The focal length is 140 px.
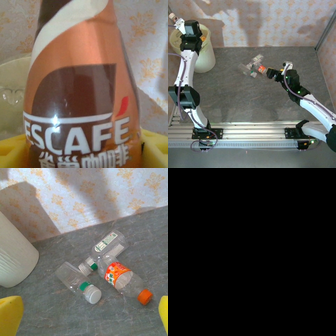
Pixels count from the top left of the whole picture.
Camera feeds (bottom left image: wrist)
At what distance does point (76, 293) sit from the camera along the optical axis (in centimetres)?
38.1

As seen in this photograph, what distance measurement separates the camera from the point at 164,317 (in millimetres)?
86

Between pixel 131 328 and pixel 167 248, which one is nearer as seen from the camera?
pixel 131 328

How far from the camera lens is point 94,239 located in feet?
1.764

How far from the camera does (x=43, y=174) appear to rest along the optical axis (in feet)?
1.619

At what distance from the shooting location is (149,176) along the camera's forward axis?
40.9cm

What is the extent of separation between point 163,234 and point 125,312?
249 mm

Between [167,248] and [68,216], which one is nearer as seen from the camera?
[167,248]

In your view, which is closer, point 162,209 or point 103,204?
point 162,209

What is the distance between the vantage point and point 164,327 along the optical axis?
25.3 centimetres

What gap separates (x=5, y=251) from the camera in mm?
514

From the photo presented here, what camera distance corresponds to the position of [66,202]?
561mm

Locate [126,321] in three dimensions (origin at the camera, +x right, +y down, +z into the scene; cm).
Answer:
(9.3, 15.1, 29.4)

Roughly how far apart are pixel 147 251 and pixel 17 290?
518mm

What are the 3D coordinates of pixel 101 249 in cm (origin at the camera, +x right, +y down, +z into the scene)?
(5.1, -0.8, 39.2)

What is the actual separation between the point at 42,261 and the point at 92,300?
36.6 cm

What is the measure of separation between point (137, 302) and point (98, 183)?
39.4 cm
